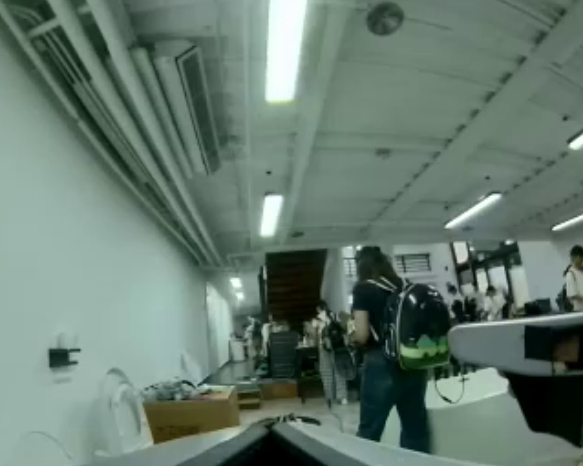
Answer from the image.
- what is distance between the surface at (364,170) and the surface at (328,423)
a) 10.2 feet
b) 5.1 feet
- a
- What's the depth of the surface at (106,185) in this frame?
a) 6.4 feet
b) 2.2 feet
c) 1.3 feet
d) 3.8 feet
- a
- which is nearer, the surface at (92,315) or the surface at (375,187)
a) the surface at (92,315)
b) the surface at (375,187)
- a
